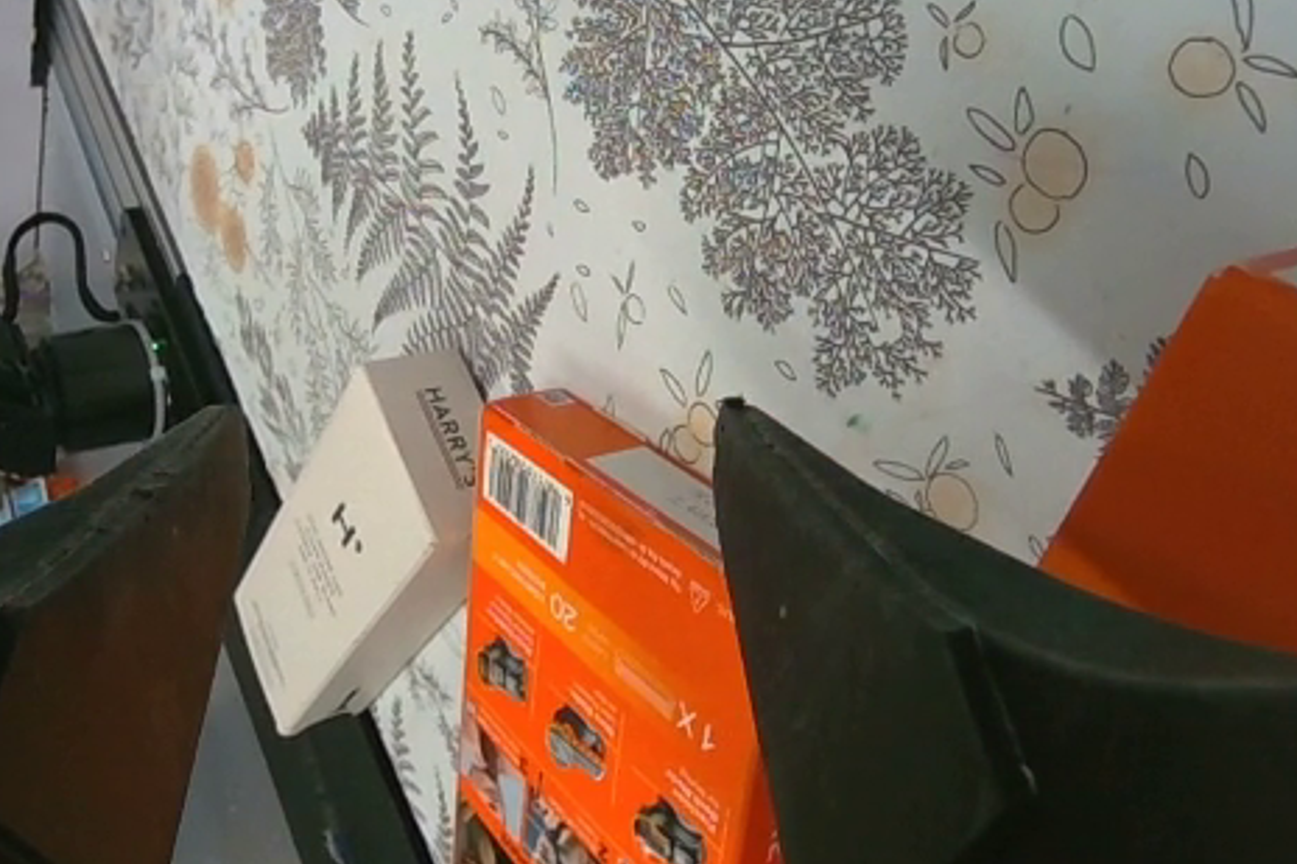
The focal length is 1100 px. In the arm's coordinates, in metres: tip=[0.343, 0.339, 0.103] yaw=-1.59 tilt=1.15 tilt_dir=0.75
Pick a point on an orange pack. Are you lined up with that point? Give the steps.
Orange pack: pixel (616, 815)
Going straight down, the gripper lands at: (890, 357)
Gap right in the image ≈ -0.047 m
Gap up in the image ≈ -0.109 m
Image right, in the arm's axes = (cos(yaw), sin(yaw)) = (cos(-1.59), sin(-1.59)) = (-0.019, -1.000)
Image up, in the arm's axes = (-sin(yaw), cos(yaw)) = (1.000, -0.019)
Move = gap right × image right + gap up × image up = -0.047 × (-0.019, -1.000) + (-0.109) × (1.000, -0.019) = (-0.108, 0.049) m
Goal = tip + move = (0.343, 0.339) + (-0.108, 0.049) = (0.235, 0.388) m
Length of the move = √((-0.108)² + 0.049²) = 0.119 m
Lined up (within 0.02 m)? 0.119 ≥ 0.02, so no
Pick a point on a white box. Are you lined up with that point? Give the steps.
White box: pixel (356, 577)
Going straight down, the gripper lands at: (890, 357)
Gap right in the image ≈ -0.153 m
Gap up in the image ≈ -0.090 m
Image right, in the arm's axes = (cos(yaw), sin(yaw)) = (cos(-1.59), sin(-1.59)) = (-0.019, -1.000)
Image up, in the arm's axes = (-sin(yaw), cos(yaw)) = (1.000, -0.019)
Move = gap right × image right + gap up × image up = -0.153 × (-0.019, -1.000) + (-0.090) × (1.000, -0.019) = (-0.087, 0.155) m
Goal = tip + move = (0.343, 0.339) + (-0.087, 0.155) = (0.256, 0.494) m
Length of the move = √((-0.087)² + 0.155²) = 0.178 m
Lined up (within 0.02 m)? 0.178 ≥ 0.02, so no
